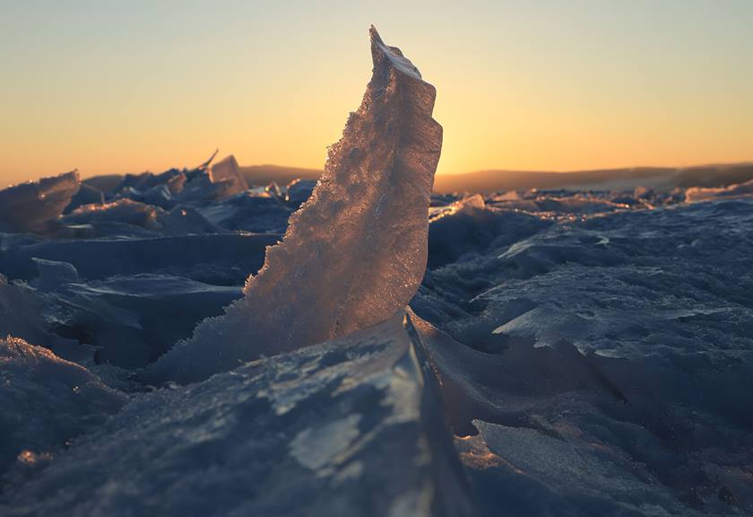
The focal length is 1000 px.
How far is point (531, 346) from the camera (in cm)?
184.6
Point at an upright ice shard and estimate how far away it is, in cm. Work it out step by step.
Location: (340, 234)
Edge pixels: (194, 380), (434, 89)
Size in the image = √((434 - 194)² + (380 - 89)²) = 377 px
Physical size ≈ 58.0 cm
Distance = focal length × physical size / size in the image = 1000 × 58.0 / 377 = 153.8 cm
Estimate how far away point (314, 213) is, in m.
1.566
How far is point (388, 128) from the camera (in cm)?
154.0
